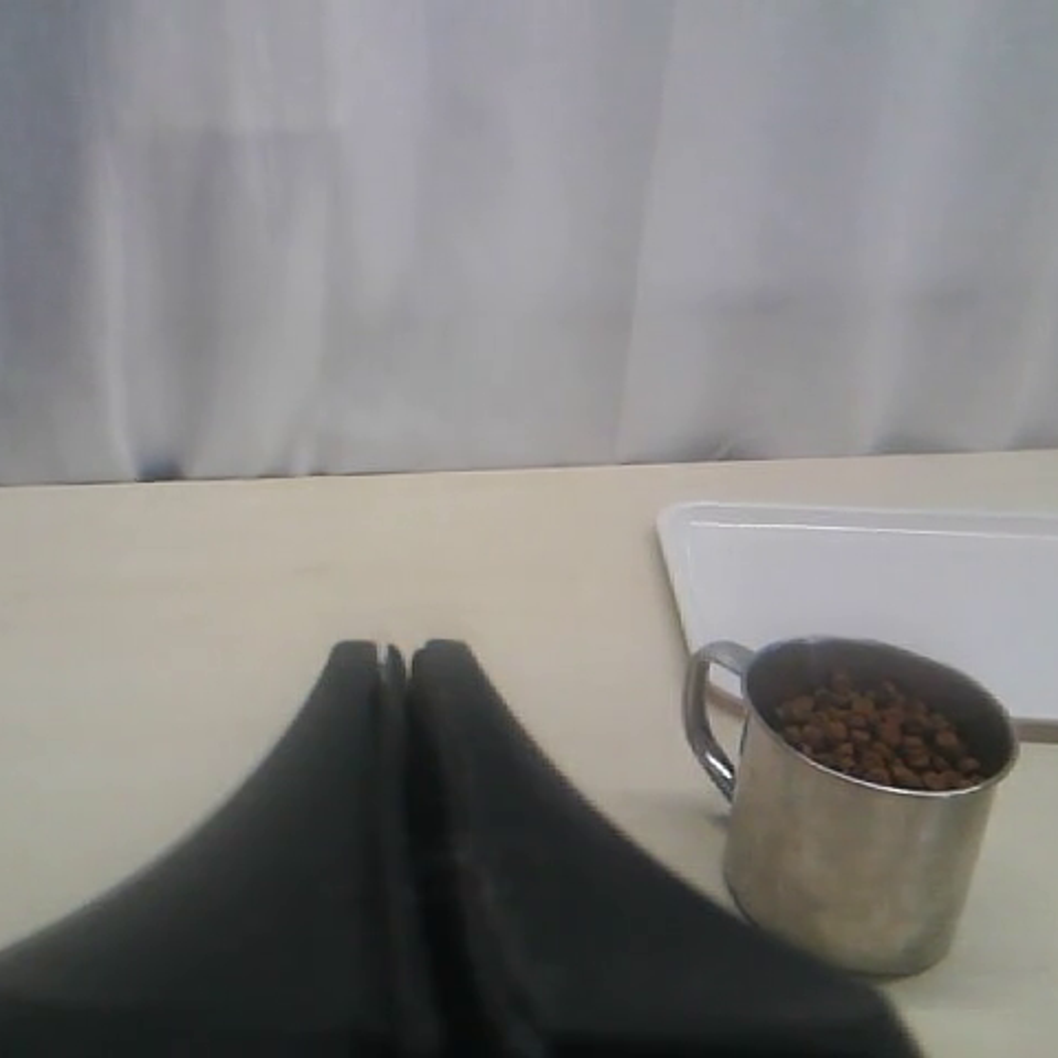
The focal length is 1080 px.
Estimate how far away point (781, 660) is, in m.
0.384
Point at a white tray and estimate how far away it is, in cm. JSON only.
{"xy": [904, 587], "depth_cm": 57.4}
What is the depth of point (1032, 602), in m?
0.560
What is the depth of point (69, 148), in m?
0.602
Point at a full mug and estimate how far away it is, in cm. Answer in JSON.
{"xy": [867, 801], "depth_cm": 32.0}
